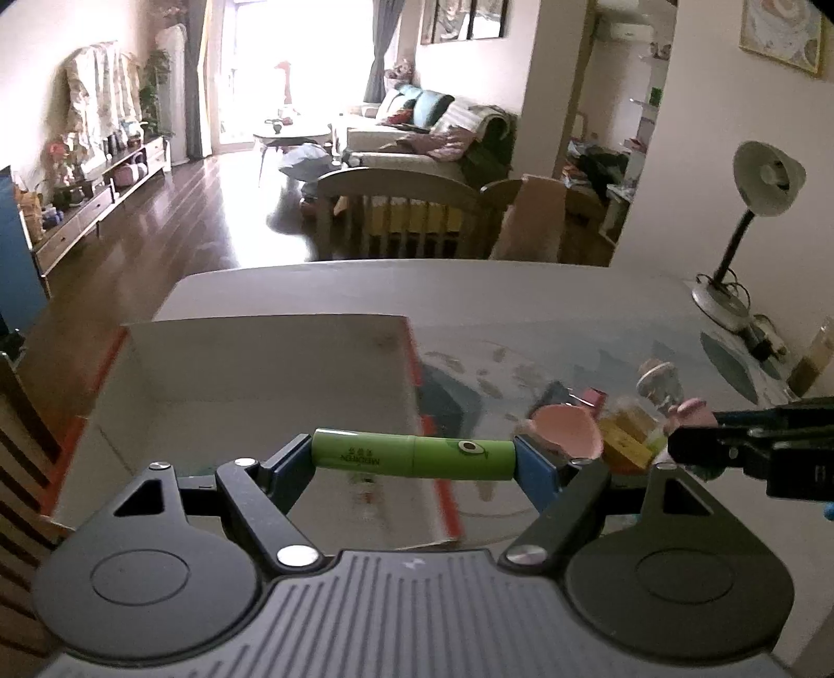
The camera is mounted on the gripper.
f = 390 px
Query: Can you estimate how long the green tube at 348,450 is?
Result: 7.9 cm
Query: the depth at the green tube at 348,450?
Result: 14.8 cm
